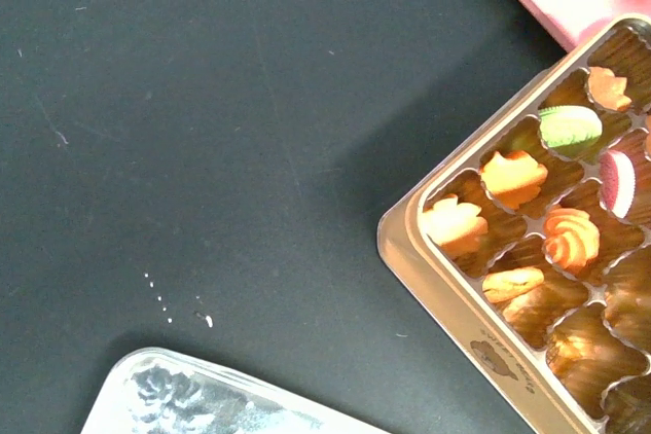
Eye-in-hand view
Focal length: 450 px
(1) What's the overall length of the green cookie near [570, 129]? Reply in plain English.
Solution: About 32mm, I think.
(2) Any idea how wide the green cookie near [570, 129] is? Reply in plain English.
Solution: 20mm
(3) Estimate how far from the lens the pink cookie near [618, 183] is. Reply in plain English.
Solution: The camera is 226mm from the pink cookie near [618, 183].
